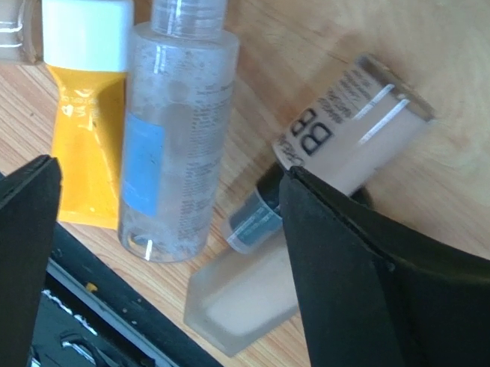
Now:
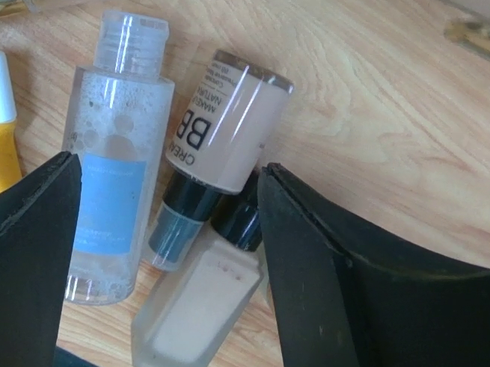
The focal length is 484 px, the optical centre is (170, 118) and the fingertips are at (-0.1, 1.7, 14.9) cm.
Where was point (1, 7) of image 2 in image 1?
out of view
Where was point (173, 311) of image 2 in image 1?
[234, 290]
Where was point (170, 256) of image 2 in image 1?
[245, 238]
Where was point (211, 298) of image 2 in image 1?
[274, 290]
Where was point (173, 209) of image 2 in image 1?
[262, 198]
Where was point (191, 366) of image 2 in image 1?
[238, 338]
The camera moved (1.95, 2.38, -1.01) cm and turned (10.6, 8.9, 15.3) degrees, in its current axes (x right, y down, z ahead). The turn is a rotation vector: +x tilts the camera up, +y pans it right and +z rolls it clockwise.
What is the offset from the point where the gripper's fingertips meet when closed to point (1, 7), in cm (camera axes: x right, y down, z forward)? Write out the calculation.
Same point in image 1: out of view, so can't triangulate
Depth by eye ≈ 17.9 cm
Right of the camera = (x - centre x) * depth / focal length = (1 - 170) * 17.9 / 484 = -6.3 cm
Down from the camera = (y - centre y) * depth / focal length = (7 - 118) * 17.9 / 484 = -4.1 cm
From the fingertips = (right, down, depth) - fingertips = (-6.3, -4.1, 17.9) - (-0.1, 1.7, 14.9) = (-6.2, -5.8, 3.0) cm
Between the fingers? no
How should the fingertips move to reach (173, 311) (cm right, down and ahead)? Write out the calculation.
Same point in image 1: (234, 290)
Lens distortion: small
With the camera's turn undone = (234, 290) rotated by (-10.6, -8.9, -15.3) degrees = (220, 379)
Shift in y = 379 - 311 = 68 px
Pixels from centre = 379 - 118 = 261 px
Depth = (focal length * move down - pixels from centre * move ahead) / shift = (484 * 2.38 - 261 * (-1.01)) / 68 = (1151.92 - (-263.61)) / 68 = 1415.53 / 68 = 20.8 cm
Right of the camera = (x - centre x) * depth / focal length = (173 - 170) * 20.8 / 484 = 0.1 cm
Down from the camera = (y - centre y) * depth / focal length = (311 - 118) * 20.8 / 484 = 8.3 cm
From the fingertips = (right, down, depth) - fingertips = (0.1, 8.3, 20.8) - (-0.1, 1.7, 14.9) = (0.2, 6.6, 5.9) cm
Between the fingers? no
